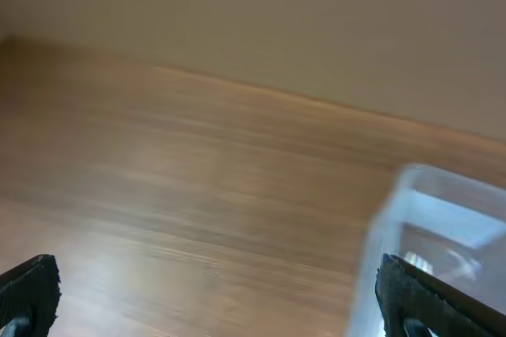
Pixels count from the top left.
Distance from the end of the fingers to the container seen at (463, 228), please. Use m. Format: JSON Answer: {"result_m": 0.346}
